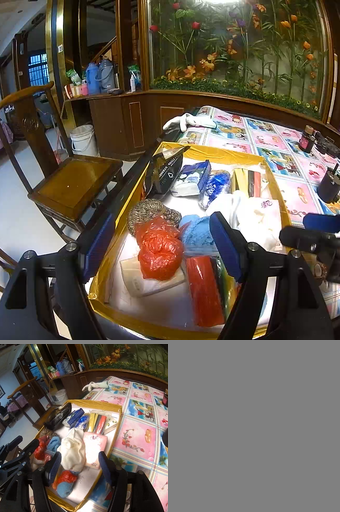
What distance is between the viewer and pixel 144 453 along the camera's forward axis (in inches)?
6.04

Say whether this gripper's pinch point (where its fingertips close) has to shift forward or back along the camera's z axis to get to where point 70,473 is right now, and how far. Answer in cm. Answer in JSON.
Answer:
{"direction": "forward", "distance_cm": 2.0}

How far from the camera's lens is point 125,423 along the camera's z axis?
0.757 feet

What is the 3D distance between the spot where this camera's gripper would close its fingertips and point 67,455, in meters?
0.026

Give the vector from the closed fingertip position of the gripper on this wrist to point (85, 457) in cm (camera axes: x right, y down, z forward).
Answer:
(0.9, 1.5, 2.7)

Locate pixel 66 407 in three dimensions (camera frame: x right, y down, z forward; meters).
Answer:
(-0.061, -0.073, 0.266)

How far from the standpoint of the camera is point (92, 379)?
125.7 centimetres

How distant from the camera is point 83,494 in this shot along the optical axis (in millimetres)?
129

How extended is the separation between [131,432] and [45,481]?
232 mm

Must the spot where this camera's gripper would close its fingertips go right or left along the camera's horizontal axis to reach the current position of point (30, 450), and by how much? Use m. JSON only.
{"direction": "left", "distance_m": 0.088}

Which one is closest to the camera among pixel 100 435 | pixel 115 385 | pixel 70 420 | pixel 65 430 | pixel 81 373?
pixel 100 435

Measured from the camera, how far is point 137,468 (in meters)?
0.138

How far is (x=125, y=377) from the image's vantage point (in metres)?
0.907

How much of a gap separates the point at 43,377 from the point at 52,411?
2.181 m

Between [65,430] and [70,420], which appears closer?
[70,420]

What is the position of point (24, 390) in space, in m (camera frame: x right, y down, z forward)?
(-0.678, -0.448, 0.649)

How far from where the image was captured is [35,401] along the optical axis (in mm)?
799

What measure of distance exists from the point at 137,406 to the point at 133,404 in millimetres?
23

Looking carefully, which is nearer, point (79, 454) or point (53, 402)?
point (79, 454)

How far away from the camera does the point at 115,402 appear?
12.28 inches

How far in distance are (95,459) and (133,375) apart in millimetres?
1268

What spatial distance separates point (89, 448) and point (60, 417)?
156 millimetres

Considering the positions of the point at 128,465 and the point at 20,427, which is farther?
the point at 20,427

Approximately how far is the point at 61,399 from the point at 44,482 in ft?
6.358

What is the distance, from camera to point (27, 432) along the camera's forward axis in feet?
5.493

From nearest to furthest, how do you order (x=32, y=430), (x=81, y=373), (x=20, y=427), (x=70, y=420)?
(x=70, y=420) < (x=81, y=373) < (x=32, y=430) < (x=20, y=427)

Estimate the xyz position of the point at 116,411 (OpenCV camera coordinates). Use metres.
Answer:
(0.111, -0.057, 0.252)
